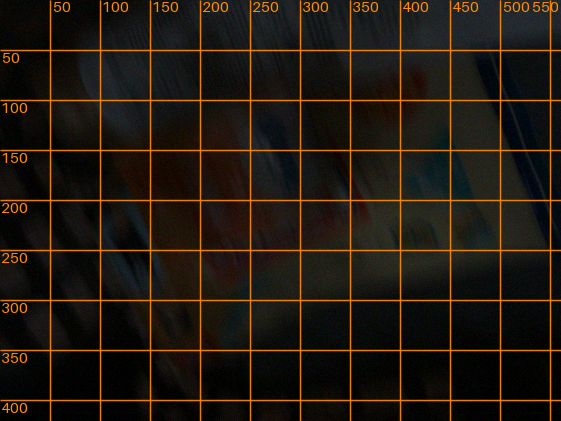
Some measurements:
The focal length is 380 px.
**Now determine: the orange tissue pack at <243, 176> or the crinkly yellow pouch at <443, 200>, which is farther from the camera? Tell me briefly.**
The crinkly yellow pouch, by depth.

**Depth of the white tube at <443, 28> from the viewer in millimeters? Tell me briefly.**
Approximately 136 mm.

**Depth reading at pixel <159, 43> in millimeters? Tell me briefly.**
About 146 mm from the camera.

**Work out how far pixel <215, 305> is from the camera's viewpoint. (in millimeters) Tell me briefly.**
About 202 mm.

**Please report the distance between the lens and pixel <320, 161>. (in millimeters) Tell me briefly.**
136 mm, roughly.

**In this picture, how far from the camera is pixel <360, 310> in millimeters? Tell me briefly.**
Around 225 mm.

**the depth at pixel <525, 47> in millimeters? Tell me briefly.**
I'd estimate 159 mm.

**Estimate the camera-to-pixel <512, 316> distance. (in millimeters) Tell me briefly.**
Around 203 mm.

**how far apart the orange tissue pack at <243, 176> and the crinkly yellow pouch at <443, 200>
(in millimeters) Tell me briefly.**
That's roughly 86 mm.

